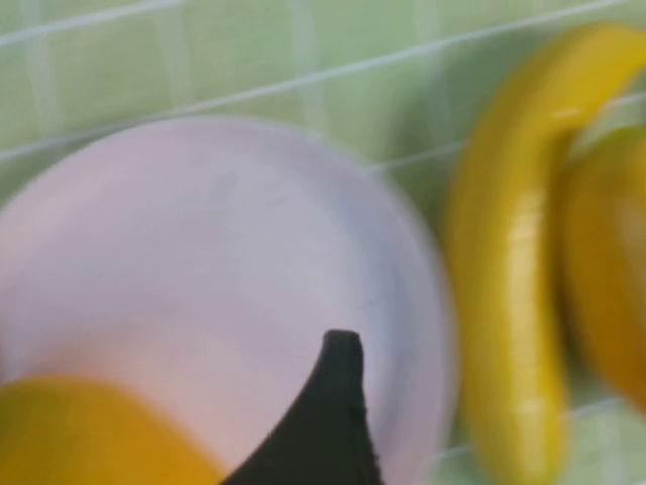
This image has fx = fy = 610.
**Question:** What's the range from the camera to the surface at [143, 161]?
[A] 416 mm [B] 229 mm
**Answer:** [B] 229 mm

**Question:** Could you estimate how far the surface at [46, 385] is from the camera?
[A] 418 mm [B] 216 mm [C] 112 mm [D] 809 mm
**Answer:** [B] 216 mm

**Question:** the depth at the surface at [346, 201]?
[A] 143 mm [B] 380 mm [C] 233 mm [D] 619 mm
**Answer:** [C] 233 mm

